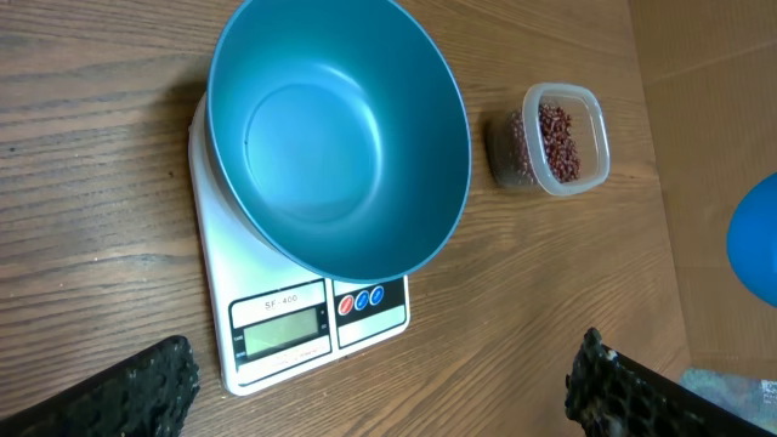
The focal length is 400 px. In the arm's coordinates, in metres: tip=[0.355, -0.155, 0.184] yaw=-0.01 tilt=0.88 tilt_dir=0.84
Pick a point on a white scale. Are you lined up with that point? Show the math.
White scale: at (291, 330)
Going straight down, the gripper lands at: (195, 310)
Gap right in the image ≈ 0.058 m
Gap up in the image ≈ -0.014 m
Image right, in the arm's axes = (cos(yaw), sin(yaw)) = (cos(-0.01), sin(-0.01)) = (1.000, -0.010)
Image up, in the arm's axes = (-sin(yaw), cos(yaw)) = (0.010, 1.000)
Move = gap right × image right + gap up × image up = 0.058 × (1.000, -0.010) + (-0.014) × (0.010, 1.000) = (0.058, -0.015) m
Target = tip + move = (0.355, -0.155) + (0.058, -0.015) = (0.413, -0.170) m
Length of the move = √(0.058² + (-0.015)²) = 0.060 m
Lined up (within 0.02 m)? 0.060 ≥ 0.02, so no
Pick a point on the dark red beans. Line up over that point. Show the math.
Dark red beans: at (555, 136)
Going straight down, the gripper lands at: (195, 310)
Gap right in the image ≈ 0.358 m
Gap up in the image ≈ 0.188 m
Image right, in the arm's axes = (cos(yaw), sin(yaw)) = (cos(-0.01), sin(-0.01)) = (1.000, -0.010)
Image up, in the arm's axes = (-sin(yaw), cos(yaw)) = (0.010, 1.000)
Move = gap right × image right + gap up × image up = 0.358 × (1.000, -0.010) + 0.188 × (0.010, 1.000) = (0.360, 0.184) m
Target = tip + move = (0.355, -0.155) + (0.360, 0.184) = (0.715, 0.029) m
Length of the move = √(0.360² + 0.184²) = 0.404 m
Lined up to begin with (within 0.02 m)? 0.404 ≥ 0.02, so no
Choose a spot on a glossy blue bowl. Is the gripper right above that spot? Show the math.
Glossy blue bowl: at (341, 132)
Going straight down, the gripper lands at: (195, 310)
Gap right in the image ≈ 0.076 m
Gap up in the image ≈ 0.122 m
Image right, in the arm's axes = (cos(yaw), sin(yaw)) = (cos(-0.01), sin(-0.01)) = (1.000, -0.010)
Image up, in the arm's axes = (-sin(yaw), cos(yaw)) = (0.010, 1.000)
Move = gap right × image right + gap up × image up = 0.076 × (1.000, -0.010) + 0.122 × (0.010, 1.000) = (0.077, 0.121) m
Target = tip + move = (0.355, -0.155) + (0.077, 0.121) = (0.432, -0.034) m
Length of the move = √(0.077² + 0.121²) = 0.143 m
Lined up (within 0.02 m)? 0.143 ≥ 0.02, so no
